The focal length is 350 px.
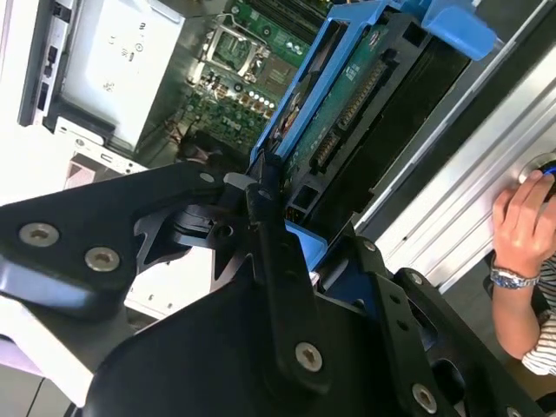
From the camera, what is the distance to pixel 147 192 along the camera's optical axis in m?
0.094

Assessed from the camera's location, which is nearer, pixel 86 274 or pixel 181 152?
pixel 86 274

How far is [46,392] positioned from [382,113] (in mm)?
1507

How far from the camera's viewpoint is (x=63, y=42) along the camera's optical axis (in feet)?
0.927

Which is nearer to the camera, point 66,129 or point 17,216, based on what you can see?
point 17,216

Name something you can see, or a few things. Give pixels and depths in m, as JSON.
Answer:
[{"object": "wristwatch", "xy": [508, 278], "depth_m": 0.562}]

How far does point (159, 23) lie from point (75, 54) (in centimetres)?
8.1

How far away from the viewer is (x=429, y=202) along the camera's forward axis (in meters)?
0.535

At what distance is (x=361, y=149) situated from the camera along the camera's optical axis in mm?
118

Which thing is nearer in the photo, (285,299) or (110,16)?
(285,299)

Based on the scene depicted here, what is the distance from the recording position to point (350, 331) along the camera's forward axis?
0.087 m

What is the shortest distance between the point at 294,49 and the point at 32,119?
28.8cm

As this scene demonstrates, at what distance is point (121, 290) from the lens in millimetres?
68

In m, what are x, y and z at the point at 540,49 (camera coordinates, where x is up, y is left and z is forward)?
(0.121, -0.205, 0.265)

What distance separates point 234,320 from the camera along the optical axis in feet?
0.246

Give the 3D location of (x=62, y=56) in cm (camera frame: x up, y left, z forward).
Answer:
(12.7, 18.1, 28.9)

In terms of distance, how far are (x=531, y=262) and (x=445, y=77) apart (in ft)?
1.812

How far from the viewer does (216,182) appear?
0.371 ft
